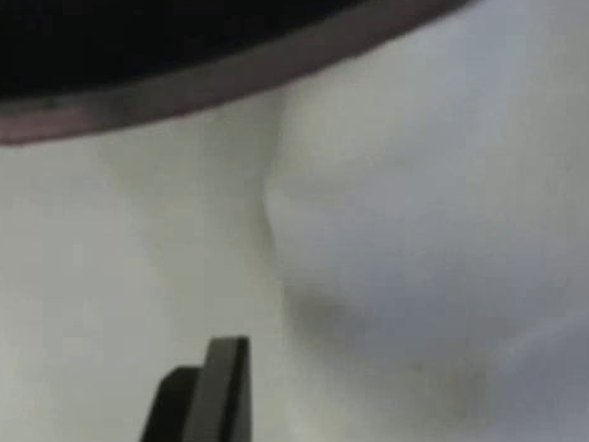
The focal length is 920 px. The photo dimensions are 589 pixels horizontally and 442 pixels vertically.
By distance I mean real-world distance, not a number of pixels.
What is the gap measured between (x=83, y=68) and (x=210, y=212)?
0.064 meters

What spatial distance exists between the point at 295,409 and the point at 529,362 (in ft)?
0.179

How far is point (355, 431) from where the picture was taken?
210 mm

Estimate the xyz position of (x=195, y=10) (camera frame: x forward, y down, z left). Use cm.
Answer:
(15.5, -3.5, 1.6)

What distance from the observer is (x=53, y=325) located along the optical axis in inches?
8.48

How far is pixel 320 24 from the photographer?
13.8cm

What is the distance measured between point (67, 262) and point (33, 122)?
0.241 ft

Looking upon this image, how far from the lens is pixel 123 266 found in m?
0.211

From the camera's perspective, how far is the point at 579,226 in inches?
7.22

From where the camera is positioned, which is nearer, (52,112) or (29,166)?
(52,112)

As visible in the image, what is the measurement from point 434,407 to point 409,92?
0.253 feet

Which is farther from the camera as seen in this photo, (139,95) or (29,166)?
(29,166)

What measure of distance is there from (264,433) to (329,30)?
11.9cm

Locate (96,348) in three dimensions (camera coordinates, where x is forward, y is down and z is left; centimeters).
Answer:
(21.7, 3.0, 4.6)

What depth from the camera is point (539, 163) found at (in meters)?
0.177

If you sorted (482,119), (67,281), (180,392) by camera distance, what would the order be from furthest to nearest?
(67,281) > (482,119) > (180,392)

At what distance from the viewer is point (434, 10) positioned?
0.448ft

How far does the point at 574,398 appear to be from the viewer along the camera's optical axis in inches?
8.13

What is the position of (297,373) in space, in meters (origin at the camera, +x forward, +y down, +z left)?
(0.205, 0.034, -0.001)

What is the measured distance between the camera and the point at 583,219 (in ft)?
0.600

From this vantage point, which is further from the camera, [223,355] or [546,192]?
[546,192]

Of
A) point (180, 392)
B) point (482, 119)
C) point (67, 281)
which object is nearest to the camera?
point (180, 392)
